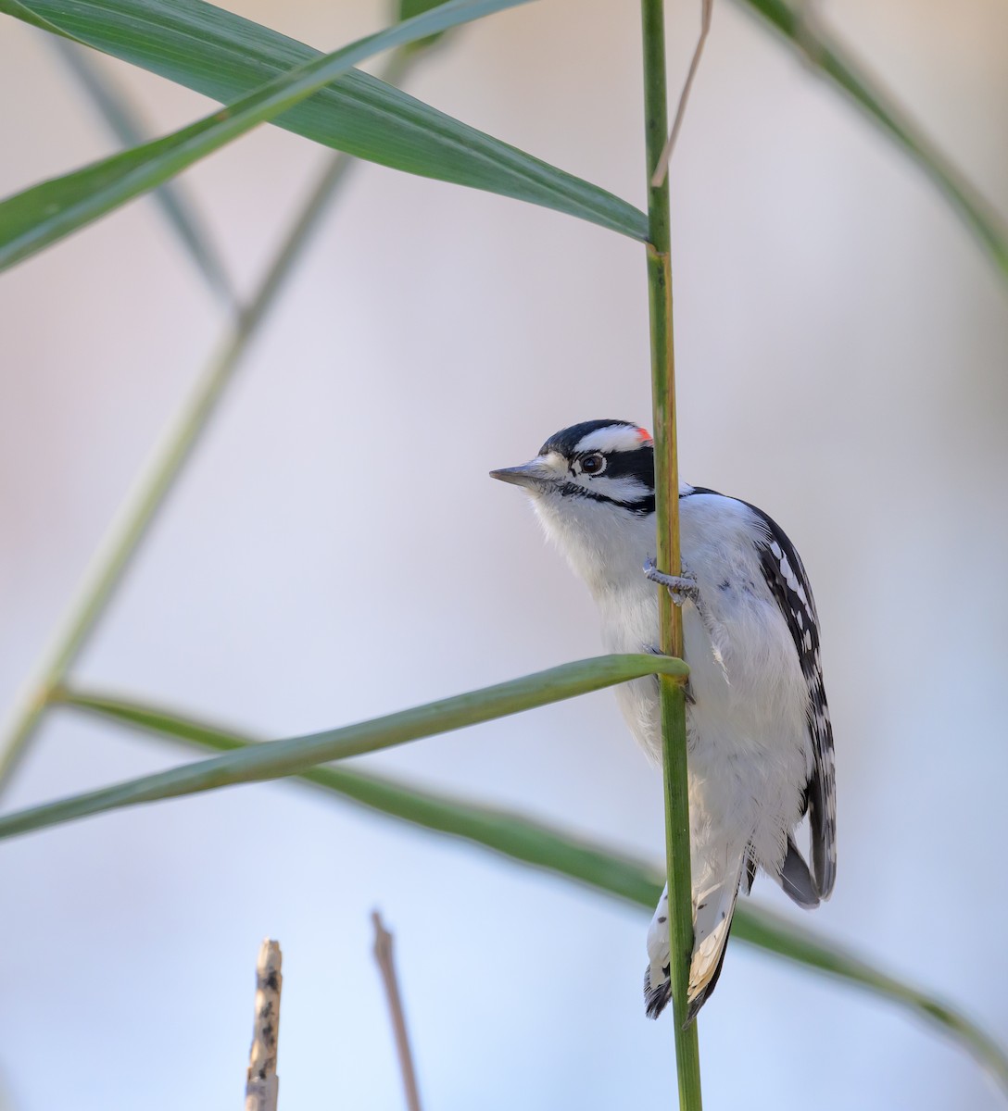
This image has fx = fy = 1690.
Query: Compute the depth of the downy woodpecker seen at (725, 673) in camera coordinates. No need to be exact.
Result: The depth is 39 cm.
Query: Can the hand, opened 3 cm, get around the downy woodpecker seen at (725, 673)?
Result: no
